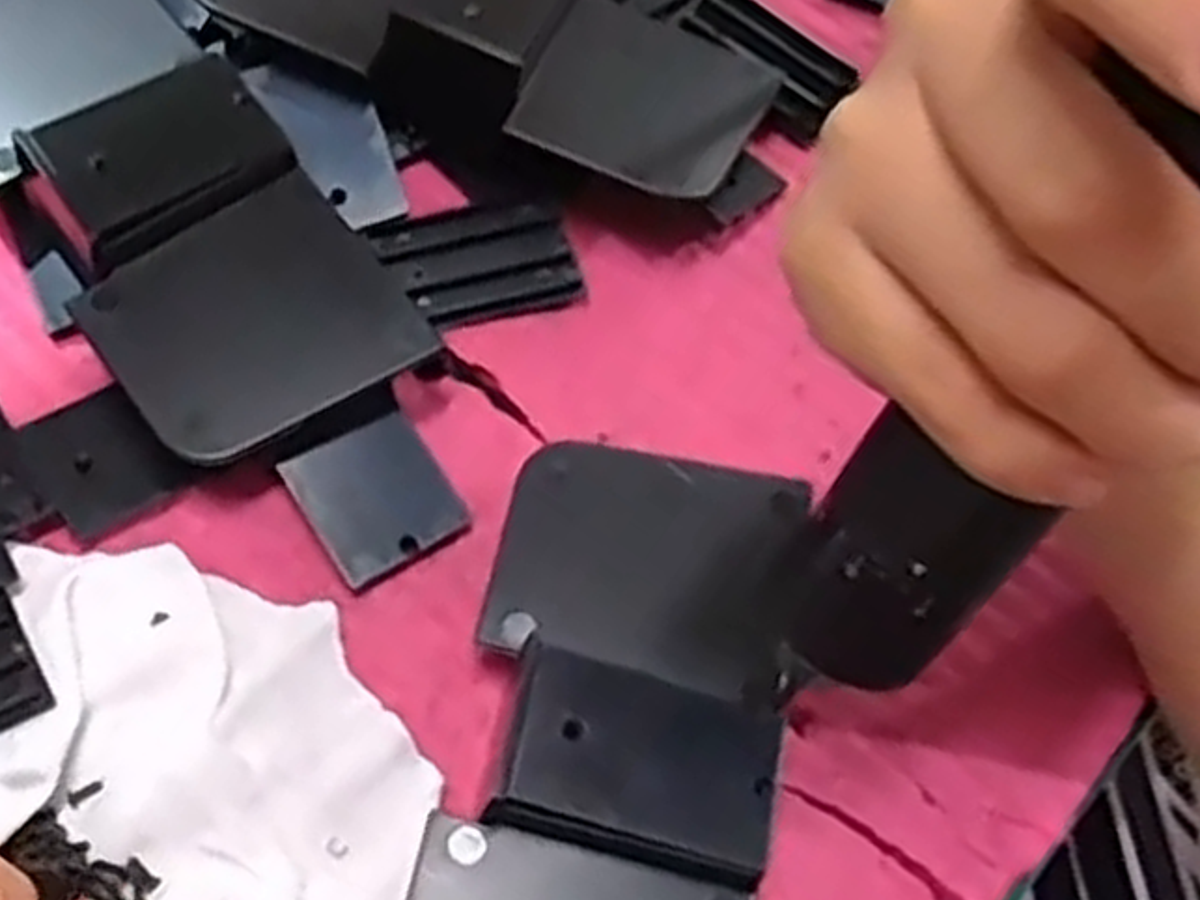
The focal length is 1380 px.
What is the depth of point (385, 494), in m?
0.341
